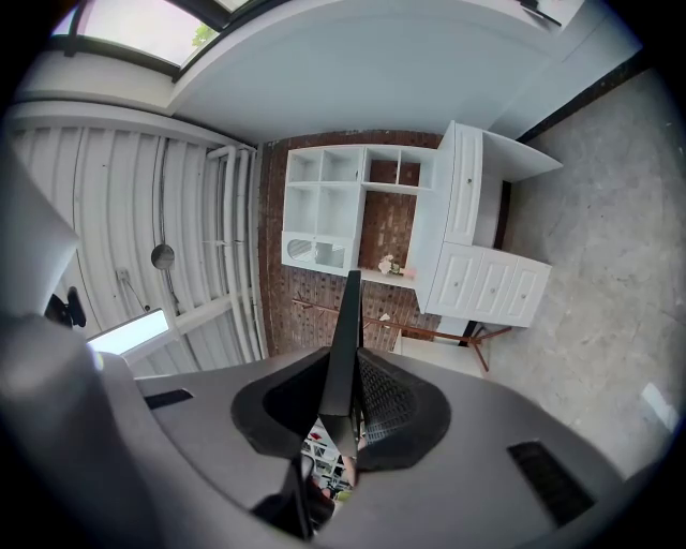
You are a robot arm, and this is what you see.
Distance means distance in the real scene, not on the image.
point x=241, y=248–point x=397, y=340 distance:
1.96 meters
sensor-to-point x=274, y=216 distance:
1.72 meters
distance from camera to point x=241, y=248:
1.62 meters
